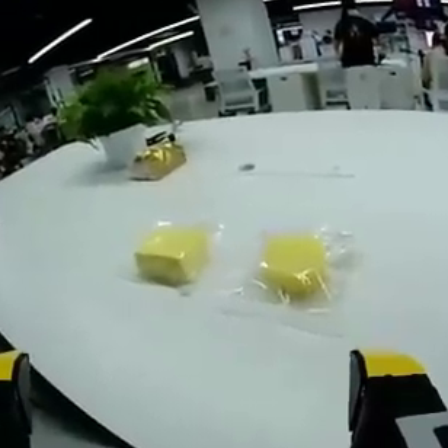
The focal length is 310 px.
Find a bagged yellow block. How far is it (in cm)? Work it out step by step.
Location: (172, 256)
Endpoints: (135, 252), (206, 258)
Size in the image = √((206 − 135)² + (258 − 252)²) = 71 px
Actual size ≈ 10.0 cm
Depth = focal length × actual size / size in the image = 310 × 10.0 / 71 = 43.7 cm
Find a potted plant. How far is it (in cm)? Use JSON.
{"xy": [114, 109], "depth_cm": 86.6}
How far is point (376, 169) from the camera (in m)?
0.54
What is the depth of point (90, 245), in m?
0.58
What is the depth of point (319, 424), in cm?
19.4
